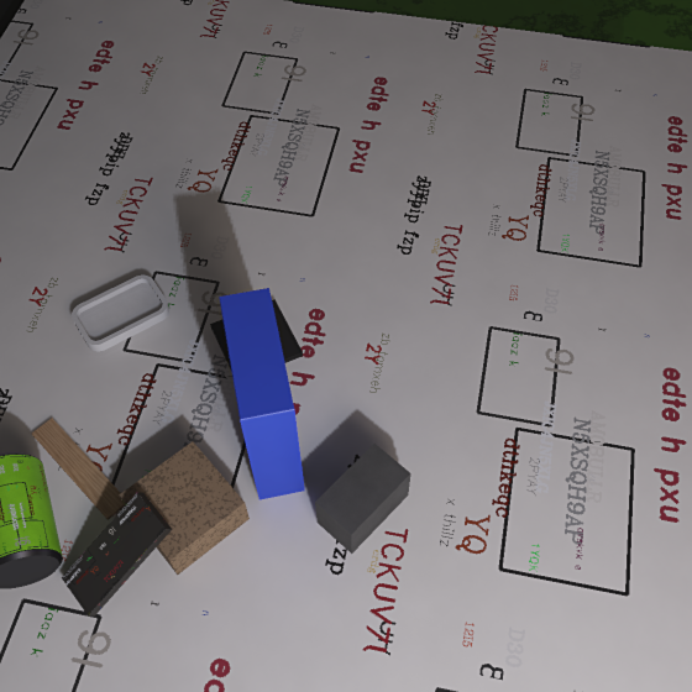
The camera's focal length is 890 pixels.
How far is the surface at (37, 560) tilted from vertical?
1 deg
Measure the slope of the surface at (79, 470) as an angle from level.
0 deg
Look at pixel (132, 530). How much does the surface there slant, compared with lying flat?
28 deg
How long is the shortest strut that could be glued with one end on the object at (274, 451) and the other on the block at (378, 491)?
3.3 cm
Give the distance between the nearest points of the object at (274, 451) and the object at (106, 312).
13.1 cm
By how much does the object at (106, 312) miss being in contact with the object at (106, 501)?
9.2 cm
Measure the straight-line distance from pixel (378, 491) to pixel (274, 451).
10.9 cm
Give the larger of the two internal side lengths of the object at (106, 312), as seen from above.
9.0 cm
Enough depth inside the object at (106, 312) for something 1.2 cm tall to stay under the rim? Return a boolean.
false
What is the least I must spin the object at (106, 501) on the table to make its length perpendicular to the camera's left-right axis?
44 deg
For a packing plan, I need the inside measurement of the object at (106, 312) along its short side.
5.2 cm
